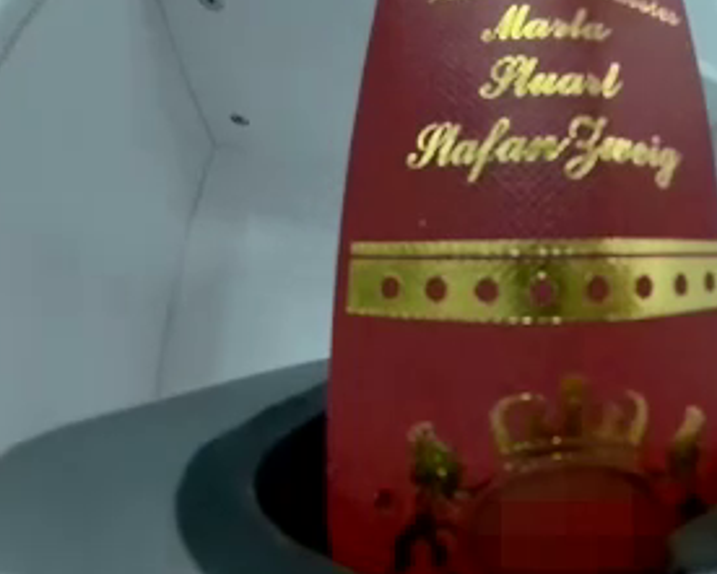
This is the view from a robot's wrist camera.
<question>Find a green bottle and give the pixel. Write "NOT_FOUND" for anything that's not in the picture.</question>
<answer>NOT_FOUND</answer>
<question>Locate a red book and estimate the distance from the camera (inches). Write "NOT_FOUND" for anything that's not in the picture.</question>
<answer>[539, 263], 2 in</answer>
